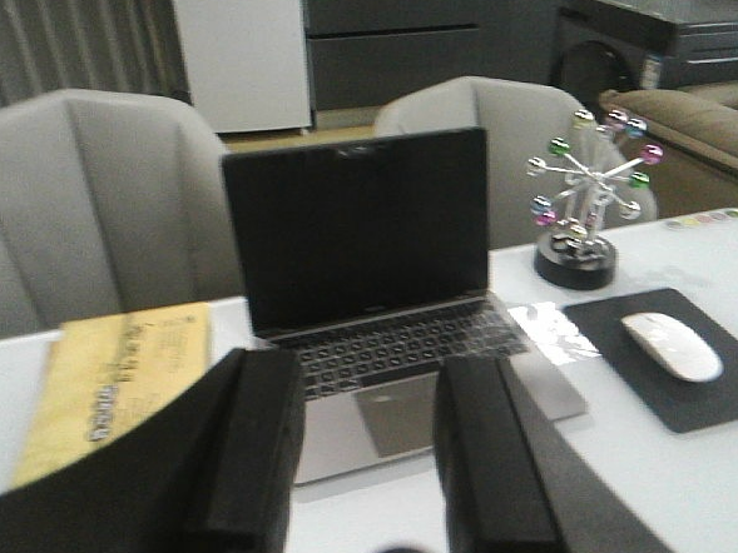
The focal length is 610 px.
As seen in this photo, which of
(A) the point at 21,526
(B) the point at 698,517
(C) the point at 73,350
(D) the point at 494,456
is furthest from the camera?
(C) the point at 73,350

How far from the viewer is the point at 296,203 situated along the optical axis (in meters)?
0.654

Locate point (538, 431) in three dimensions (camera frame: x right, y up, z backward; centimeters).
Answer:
(2.5, -2.3, -9.1)

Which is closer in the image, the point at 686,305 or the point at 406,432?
the point at 406,432

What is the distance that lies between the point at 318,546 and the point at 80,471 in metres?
0.464

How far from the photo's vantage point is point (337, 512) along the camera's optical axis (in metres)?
0.523

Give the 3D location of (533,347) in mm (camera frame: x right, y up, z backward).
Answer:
(181, -78, -679)

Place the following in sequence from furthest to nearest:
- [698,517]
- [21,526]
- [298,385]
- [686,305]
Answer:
[686,305]
[698,517]
[298,385]
[21,526]

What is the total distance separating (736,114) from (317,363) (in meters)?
1.329

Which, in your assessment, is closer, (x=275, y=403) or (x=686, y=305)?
(x=275, y=403)

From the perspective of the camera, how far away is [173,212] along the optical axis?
3.175 feet

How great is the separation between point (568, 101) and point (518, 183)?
0.162 metres

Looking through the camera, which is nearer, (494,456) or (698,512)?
(494,456)

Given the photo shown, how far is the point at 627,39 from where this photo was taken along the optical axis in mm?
1915

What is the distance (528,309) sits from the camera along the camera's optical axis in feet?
2.468

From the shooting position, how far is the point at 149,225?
0.973 m

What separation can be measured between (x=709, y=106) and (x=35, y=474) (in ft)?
5.267

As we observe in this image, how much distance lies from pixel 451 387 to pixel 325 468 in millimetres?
474

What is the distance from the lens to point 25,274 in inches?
36.15

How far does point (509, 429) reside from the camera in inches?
3.61

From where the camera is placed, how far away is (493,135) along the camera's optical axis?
3.320 feet

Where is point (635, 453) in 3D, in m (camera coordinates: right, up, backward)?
(0.245, -0.162, -0.570)

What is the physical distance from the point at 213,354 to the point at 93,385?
0.499 ft
